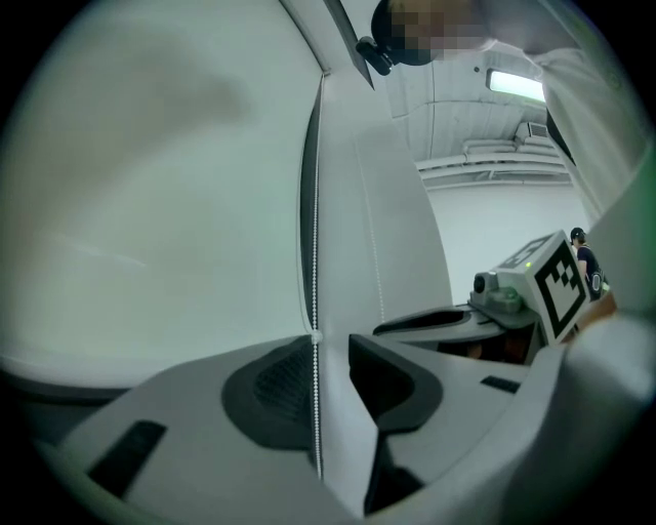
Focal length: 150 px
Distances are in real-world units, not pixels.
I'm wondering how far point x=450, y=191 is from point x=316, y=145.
Around 212.1 cm.
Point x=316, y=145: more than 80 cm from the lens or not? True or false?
false
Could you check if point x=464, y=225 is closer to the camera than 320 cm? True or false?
true
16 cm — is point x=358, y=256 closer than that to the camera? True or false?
false
